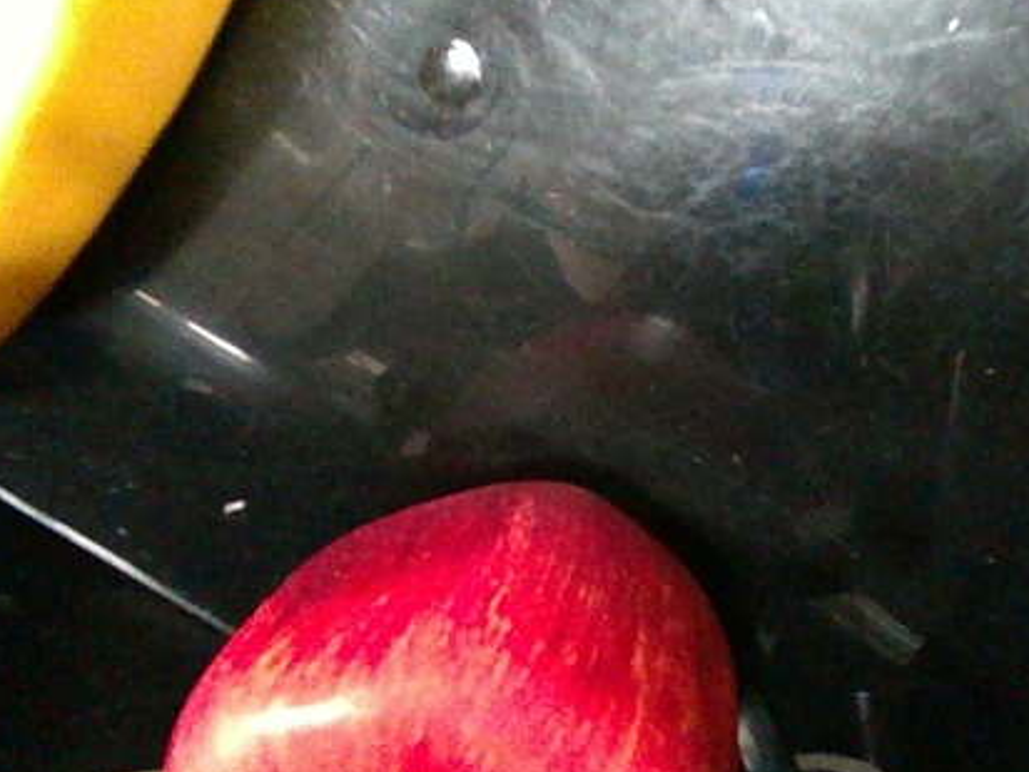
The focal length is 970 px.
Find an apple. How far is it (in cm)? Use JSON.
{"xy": [462, 713], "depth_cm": 9.2}
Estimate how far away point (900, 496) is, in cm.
14.3
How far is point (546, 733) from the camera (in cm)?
9.2
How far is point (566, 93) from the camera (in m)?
0.134
